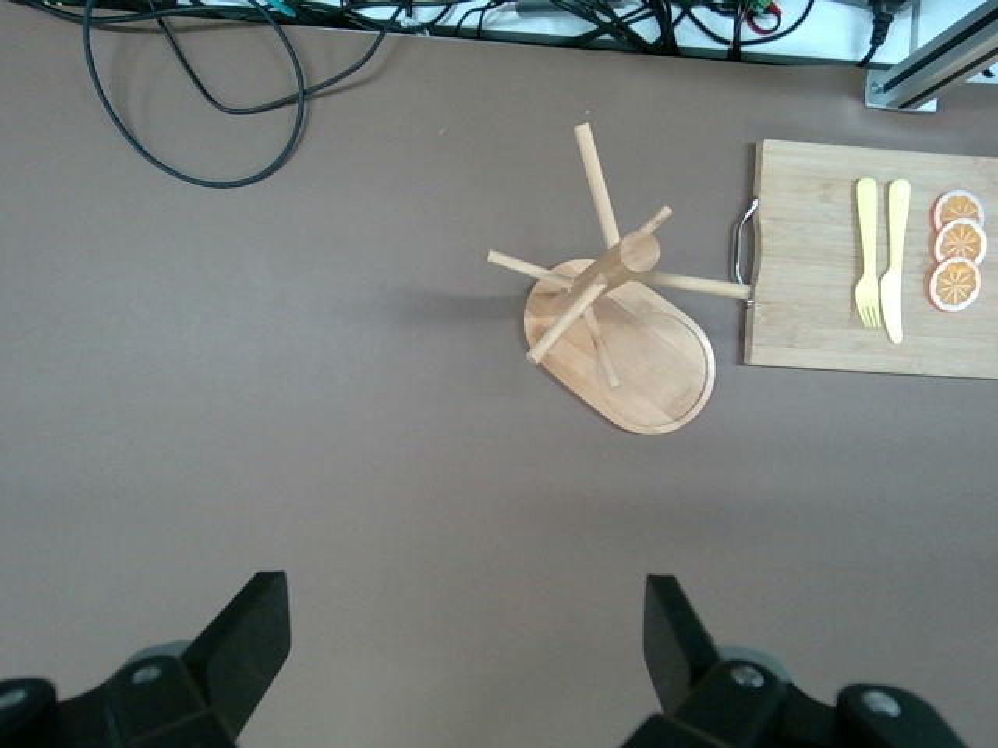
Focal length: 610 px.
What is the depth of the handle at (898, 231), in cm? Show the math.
Real size ~ 9.3 cm
Edge pixels: (898, 179), (898, 267)
Size in pixels = 267 - 179 = 88 px
Distance from the camera = focal length * real size / size in pixels = 610 * 9.3 / 88 = 64.5 cm
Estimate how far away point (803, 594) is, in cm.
66.1
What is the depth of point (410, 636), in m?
0.635
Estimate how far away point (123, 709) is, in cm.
9.5
